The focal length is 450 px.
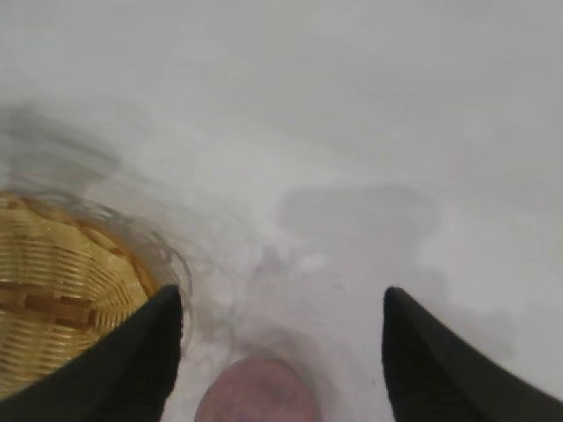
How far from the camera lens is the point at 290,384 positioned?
21.0 cm

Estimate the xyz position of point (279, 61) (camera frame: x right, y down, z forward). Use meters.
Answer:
(-0.003, -0.078, 0.253)

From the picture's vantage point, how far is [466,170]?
0.758 feet

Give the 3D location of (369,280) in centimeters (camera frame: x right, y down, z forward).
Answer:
(4.4, 4.1, 23.2)

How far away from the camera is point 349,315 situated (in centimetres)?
23.2

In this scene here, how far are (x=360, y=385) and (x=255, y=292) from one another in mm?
70

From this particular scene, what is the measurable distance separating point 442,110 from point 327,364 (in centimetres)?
14.4

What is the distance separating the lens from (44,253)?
0.816ft

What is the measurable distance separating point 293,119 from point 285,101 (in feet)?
0.036

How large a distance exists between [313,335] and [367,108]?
0.123m

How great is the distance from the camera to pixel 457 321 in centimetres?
22.4

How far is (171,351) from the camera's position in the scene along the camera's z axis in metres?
0.110

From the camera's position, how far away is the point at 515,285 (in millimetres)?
222

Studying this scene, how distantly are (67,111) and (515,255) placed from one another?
258 mm

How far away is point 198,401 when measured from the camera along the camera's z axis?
0.240m

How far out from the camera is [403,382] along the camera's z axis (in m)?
0.105

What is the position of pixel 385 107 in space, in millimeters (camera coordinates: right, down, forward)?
(54, -50, 241)

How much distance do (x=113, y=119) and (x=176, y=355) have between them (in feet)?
0.610
